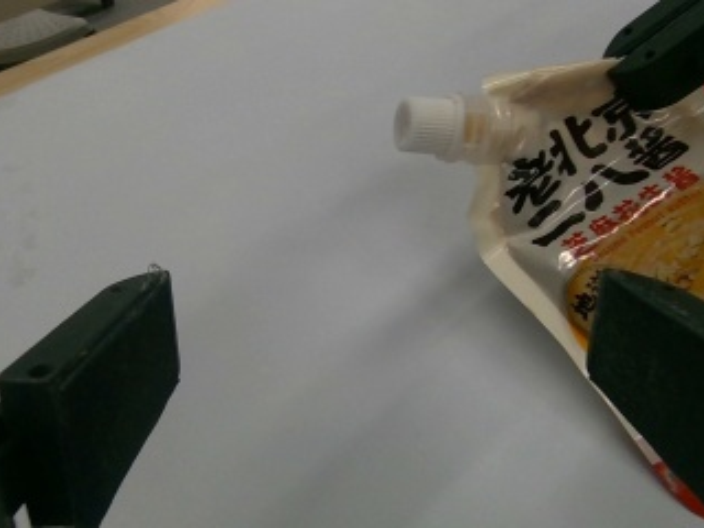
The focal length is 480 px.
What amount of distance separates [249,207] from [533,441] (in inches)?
6.39

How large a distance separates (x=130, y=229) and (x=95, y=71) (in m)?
0.174

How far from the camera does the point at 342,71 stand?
1.021 feet

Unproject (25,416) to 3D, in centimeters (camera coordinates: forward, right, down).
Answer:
(6.0, -4.2, 2.0)

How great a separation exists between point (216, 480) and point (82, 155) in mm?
215

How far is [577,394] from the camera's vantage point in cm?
17.1

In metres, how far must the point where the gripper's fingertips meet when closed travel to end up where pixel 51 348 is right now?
0.067

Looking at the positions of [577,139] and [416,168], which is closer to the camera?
[577,139]

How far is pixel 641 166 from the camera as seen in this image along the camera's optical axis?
0.164 metres

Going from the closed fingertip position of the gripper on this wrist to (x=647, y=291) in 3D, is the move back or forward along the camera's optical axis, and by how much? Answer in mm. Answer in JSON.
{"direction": "back", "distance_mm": 30}

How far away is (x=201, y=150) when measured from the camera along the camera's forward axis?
0.888 feet

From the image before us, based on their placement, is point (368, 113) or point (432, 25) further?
point (432, 25)

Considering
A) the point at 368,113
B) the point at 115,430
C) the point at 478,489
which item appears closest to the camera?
the point at 115,430

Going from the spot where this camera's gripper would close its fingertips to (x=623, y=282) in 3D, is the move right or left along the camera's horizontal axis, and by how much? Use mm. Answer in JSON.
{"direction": "right", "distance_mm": 44}

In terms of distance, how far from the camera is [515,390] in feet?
0.568

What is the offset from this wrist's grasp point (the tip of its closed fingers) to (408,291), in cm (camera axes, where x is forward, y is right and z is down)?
(8.8, 1.9, 0.4)

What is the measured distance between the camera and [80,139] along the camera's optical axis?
28.6 cm

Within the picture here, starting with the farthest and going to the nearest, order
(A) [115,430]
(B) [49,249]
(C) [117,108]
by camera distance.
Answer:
(C) [117,108], (B) [49,249], (A) [115,430]

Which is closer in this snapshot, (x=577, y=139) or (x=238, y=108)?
(x=577, y=139)

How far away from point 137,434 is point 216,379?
0.107 meters

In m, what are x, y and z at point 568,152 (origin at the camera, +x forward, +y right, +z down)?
(0.165, 0.073, -0.038)

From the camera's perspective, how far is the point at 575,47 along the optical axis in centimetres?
30.8

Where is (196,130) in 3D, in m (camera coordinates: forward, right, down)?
(0.283, -0.093, -0.080)

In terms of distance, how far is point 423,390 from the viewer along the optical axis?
17.5cm

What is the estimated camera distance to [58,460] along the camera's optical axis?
0.061 meters

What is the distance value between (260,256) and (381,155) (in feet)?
0.290

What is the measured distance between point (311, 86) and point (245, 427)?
0.218m
